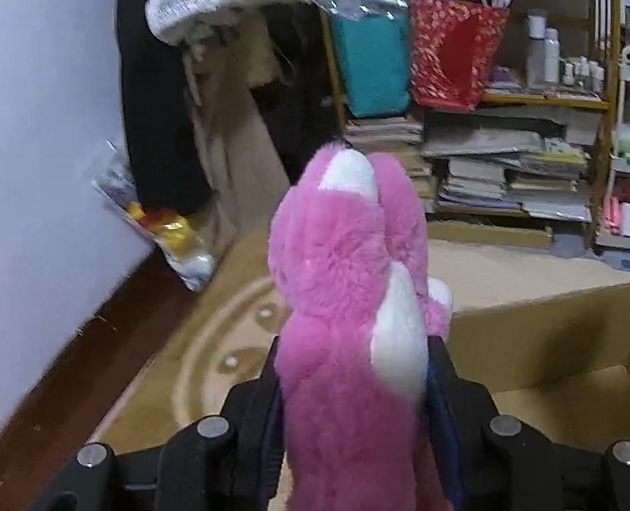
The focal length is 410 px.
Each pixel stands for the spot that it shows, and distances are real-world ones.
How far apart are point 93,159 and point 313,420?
44.66 inches

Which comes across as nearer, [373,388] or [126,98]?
[373,388]

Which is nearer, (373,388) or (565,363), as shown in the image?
(373,388)

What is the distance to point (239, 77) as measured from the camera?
0.925 meters

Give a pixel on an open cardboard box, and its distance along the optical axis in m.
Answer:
(552,335), 0.255 m

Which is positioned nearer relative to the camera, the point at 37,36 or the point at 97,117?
the point at 37,36

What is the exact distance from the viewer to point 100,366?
42.63 inches

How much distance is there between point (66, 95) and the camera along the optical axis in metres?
0.881

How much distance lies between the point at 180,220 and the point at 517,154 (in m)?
0.889

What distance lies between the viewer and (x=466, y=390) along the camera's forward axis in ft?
0.288

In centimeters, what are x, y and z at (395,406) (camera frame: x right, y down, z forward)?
(1.7, 3.4, 8.7)

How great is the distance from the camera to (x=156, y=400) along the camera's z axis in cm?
39.9

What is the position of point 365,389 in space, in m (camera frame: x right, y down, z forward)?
(0.011, 0.029, 0.086)

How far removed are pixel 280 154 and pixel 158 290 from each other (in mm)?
595

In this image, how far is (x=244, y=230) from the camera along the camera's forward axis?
1.162 meters

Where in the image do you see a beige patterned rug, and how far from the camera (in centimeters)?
(230,341), 44.7 centimeters

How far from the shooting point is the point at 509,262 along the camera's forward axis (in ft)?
3.333

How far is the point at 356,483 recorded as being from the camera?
80mm

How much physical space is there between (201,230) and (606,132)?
107.1 cm
